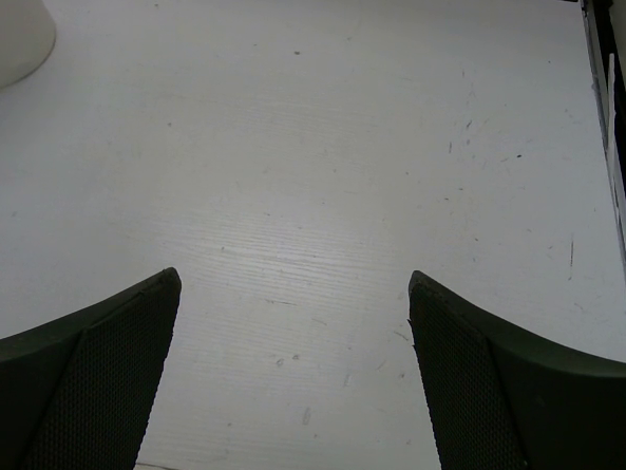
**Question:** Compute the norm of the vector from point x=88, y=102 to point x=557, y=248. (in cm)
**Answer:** 55.9

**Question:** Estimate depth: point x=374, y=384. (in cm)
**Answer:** 37.9

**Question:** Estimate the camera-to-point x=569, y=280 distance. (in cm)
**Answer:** 43.0

